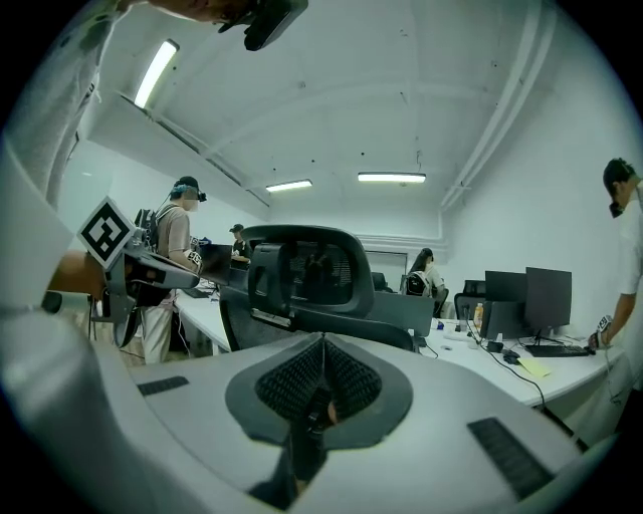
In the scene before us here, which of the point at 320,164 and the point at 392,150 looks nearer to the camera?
the point at 392,150

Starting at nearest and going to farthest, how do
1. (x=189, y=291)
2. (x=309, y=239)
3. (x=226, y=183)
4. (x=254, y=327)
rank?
(x=309, y=239) < (x=254, y=327) < (x=189, y=291) < (x=226, y=183)

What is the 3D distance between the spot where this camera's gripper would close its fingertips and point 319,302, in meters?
0.178

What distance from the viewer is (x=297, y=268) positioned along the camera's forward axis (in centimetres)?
27.6

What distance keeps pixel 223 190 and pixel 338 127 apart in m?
3.298

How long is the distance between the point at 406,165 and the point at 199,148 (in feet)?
15.671

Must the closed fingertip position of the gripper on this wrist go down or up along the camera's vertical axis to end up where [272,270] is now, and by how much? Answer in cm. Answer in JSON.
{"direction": "up", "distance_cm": 3.2}

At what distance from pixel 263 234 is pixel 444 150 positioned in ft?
11.405

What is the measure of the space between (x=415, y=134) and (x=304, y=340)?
3.228 metres

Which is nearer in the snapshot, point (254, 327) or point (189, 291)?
point (254, 327)

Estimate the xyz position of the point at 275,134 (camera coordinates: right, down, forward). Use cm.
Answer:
(-90.6, -239.0, 240.4)

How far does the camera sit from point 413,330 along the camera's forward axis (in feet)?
2.527

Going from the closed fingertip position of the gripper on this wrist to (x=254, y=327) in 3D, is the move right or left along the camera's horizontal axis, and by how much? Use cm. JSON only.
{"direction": "left", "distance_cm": 15.7}

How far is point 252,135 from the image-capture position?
7.903 ft

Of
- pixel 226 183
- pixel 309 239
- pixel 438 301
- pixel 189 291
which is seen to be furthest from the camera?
pixel 226 183

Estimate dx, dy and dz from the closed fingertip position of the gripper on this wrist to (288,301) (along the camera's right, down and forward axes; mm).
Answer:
(-51, 23, 144)

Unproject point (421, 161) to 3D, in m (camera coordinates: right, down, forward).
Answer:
(2.003, -1.949, 2.458)

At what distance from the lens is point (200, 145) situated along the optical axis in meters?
2.487

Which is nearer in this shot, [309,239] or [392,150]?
[309,239]

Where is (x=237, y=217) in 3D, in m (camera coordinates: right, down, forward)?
(-2.494, -1.170, 4.051)

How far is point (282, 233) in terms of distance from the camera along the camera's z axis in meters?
0.255

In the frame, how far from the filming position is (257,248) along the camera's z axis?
25.3 cm

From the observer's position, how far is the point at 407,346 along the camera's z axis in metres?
0.227

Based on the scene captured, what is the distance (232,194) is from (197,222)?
4.420 feet

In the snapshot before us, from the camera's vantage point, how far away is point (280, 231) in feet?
0.832

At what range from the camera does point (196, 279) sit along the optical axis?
20.4 cm

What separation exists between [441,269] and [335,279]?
13.141 feet
